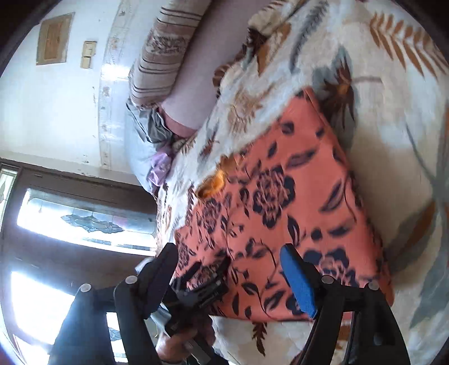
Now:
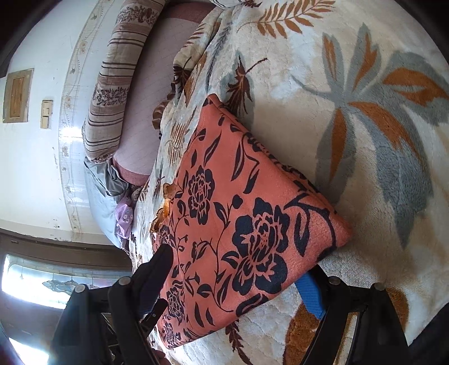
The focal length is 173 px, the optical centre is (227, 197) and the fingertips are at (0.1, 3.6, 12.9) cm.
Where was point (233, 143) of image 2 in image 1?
[332, 174]
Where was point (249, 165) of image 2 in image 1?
[345, 213]
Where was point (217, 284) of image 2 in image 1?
[266, 290]
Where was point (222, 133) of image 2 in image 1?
[320, 150]
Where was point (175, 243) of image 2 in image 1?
[226, 227]
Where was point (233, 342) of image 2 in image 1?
[256, 332]
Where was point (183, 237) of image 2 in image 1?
[238, 225]
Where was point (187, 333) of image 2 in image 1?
[215, 309]
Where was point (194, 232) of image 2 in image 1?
[254, 229]
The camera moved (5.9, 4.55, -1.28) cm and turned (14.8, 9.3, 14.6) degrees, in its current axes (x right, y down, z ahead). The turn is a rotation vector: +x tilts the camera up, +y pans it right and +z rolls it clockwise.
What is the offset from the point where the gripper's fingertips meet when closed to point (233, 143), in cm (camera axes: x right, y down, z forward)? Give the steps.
Same point in image 1: (332, 174)
Lens distortion: too large to triangulate
Depth by eye ~ 15.4 cm
Right of the camera = (x - centre x) * depth / focal length = (233 - 227) * 15.4 / 173 = 0.5 cm
Down from the camera = (y - centre y) * depth / focal length = (143 - 197) * 15.4 / 173 = -4.8 cm
Offset = (right, down, depth) - fingertips = (0.5, -4.8, 15.4) - (0.1, 3.6, 12.9) = (0.4, -8.4, 2.5) cm
Between the fingers? no
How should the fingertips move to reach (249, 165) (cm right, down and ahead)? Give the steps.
Same point in image 1: (345, 213)
Lens distortion: too large to triangulate
Depth by eye ~ 13.2 cm
Right of the camera = (x - centre x) * depth / focal length = (249 - 227) * 13.2 / 173 = 1.7 cm
Down from the camera = (y - centre y) * depth / focal length = (165 - 197) * 13.2 / 173 = -2.4 cm
Offset = (right, down, depth) - fingertips = (1.7, -2.4, 13.2) - (0.1, 3.6, 12.9) = (1.6, -6.0, 0.3) cm
Between the fingers? no
